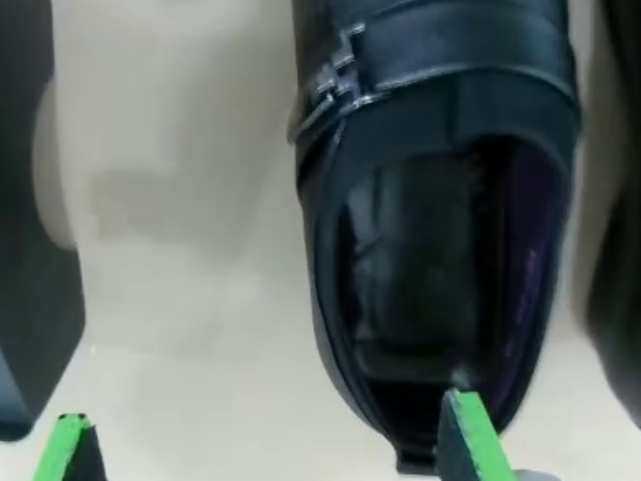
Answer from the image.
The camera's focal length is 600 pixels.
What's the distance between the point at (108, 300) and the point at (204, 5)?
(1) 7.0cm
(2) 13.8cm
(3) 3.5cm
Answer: (2) 13.8cm
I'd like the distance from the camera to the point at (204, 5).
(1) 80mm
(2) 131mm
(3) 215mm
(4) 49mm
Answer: (3) 215mm
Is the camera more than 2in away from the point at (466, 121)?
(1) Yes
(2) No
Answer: (1) Yes
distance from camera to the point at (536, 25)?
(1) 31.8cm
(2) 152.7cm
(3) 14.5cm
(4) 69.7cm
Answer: (3) 14.5cm
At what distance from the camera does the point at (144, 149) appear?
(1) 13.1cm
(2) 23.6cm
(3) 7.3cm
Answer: (2) 23.6cm
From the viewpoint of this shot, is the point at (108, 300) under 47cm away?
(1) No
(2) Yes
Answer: (2) Yes
